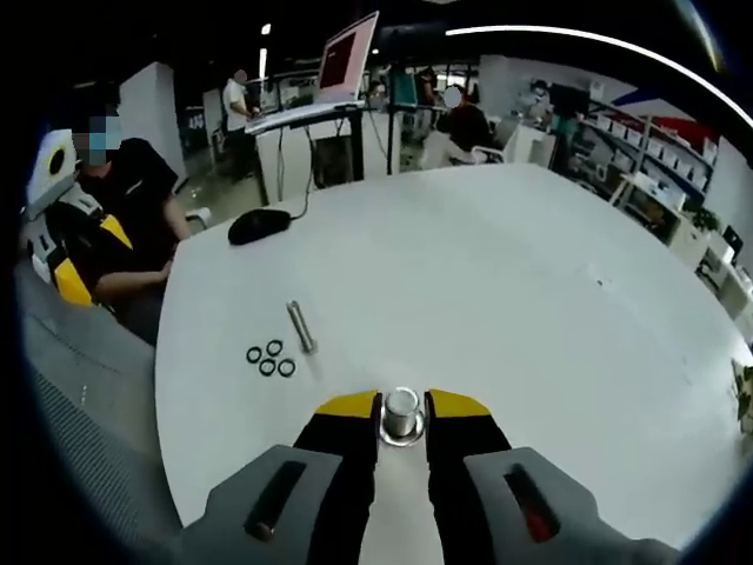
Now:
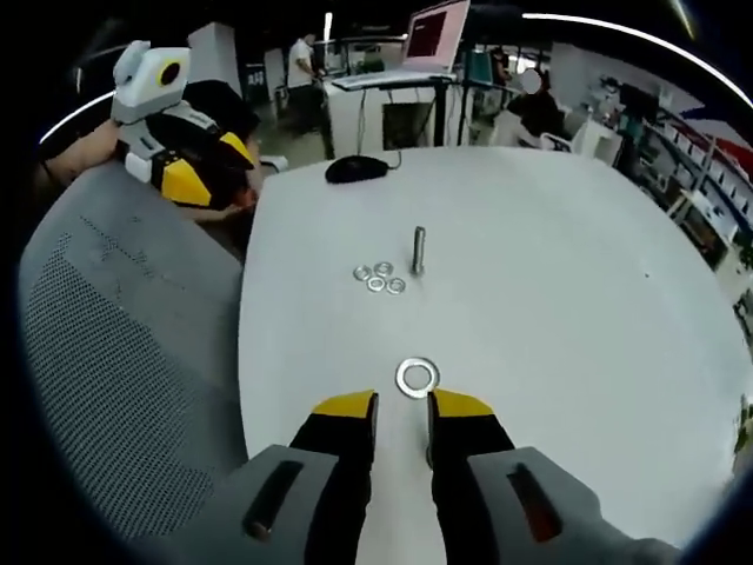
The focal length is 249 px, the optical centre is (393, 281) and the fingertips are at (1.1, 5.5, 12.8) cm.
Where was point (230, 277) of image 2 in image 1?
[144, 362]
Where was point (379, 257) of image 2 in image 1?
[272, 334]
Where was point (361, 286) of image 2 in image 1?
[255, 369]
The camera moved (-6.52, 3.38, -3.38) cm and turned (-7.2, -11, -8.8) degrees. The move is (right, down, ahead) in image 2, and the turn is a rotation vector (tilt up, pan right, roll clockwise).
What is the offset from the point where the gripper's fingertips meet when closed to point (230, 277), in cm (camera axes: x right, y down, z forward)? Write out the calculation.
Match in image 1: (144, 362)
Lens distortion: too large to triangulate
Estimated depth ≈ 26.3 cm
Right of the camera ≈ -20.5 cm
Down from the camera ≈ -0.5 cm
From the fingertips = (right, down, depth) - fingertips = (-20.5, -0.5, 26.3) - (1.1, 5.5, 12.8) = (-21.6, -6.0, 13.5) cm
Would the fingertips close on that exact spot? no
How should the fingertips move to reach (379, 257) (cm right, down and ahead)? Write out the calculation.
Match in image 1: (272, 334)
Lens distortion: too large to triangulate
Estimated depth ≈ 28.9 cm
Right of the camera = (x - centre x) × depth / focal length = (379 - 393) × 28.9 / 249 = -1.6 cm
Down from the camera = (y - centre y) × depth / focal length = (257 - 281) × 28.9 / 249 = -2.8 cm
From the fingertips = (right, down, depth) - fingertips = (-1.6, -2.8, 28.9) - (1.1, 5.5, 12.8) = (-2.7, -8.3, 16.1) cm
Would the fingertips close on that exact spot? no
